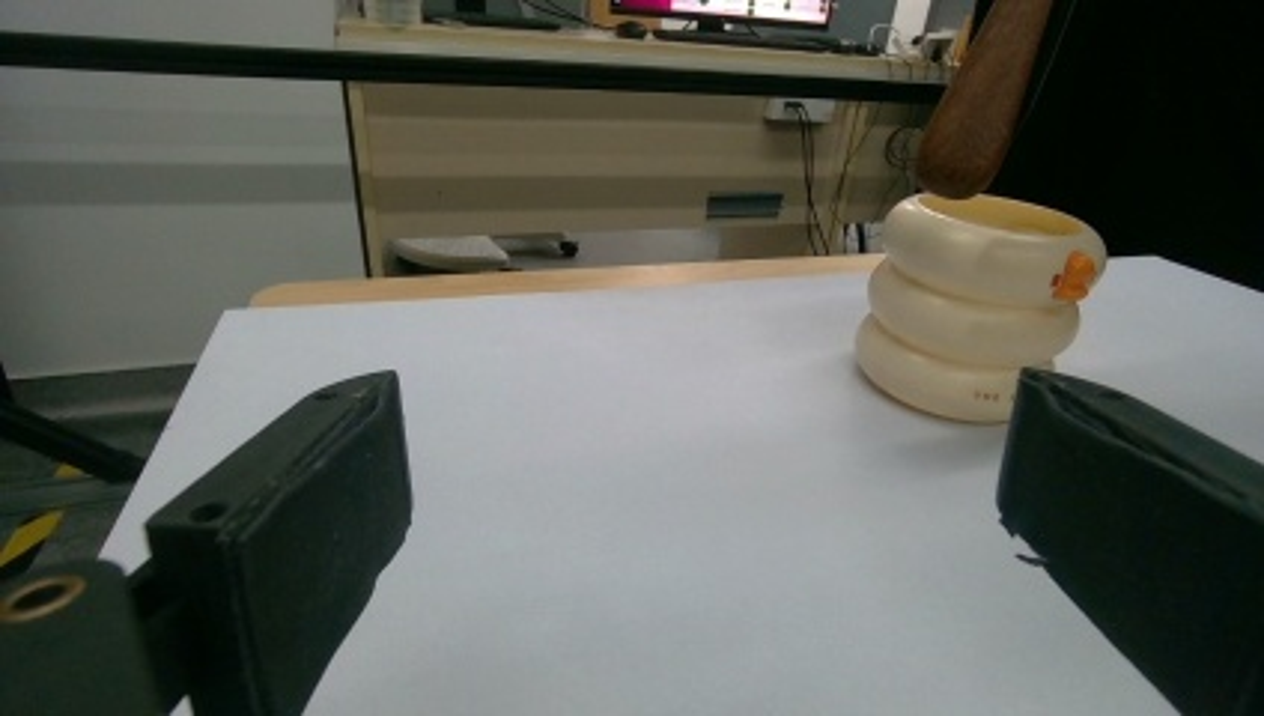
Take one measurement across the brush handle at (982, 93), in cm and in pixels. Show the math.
True span ≈ 2.7 cm
Edge pixels: (951, 81), (1020, 108)
Span in pixels = √((1020 − 951)² + (108 − 81)²) = 74 px
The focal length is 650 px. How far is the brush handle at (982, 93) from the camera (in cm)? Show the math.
Distance from the camera = focal length × true span / span in pixels = 650 × 2.7 / 74 = 23.7 cm
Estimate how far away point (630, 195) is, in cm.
155.8
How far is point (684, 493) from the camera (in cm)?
26.8
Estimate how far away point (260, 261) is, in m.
1.298
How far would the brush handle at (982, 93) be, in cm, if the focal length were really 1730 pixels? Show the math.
Distance from the camera = focal length × true span / span in pixels = 1730 × 2.7 / 74 = 63.1 cm
